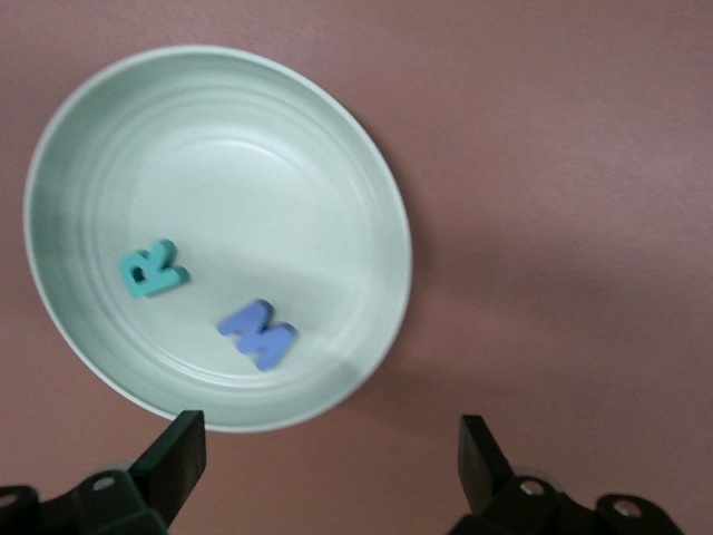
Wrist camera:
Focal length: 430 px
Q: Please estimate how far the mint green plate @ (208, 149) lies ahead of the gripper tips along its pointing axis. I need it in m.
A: About 0.072 metres, forward only.
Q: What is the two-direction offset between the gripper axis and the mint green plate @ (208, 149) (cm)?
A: You'd move 6.9 centimetres to the left and 12.0 centimetres up.
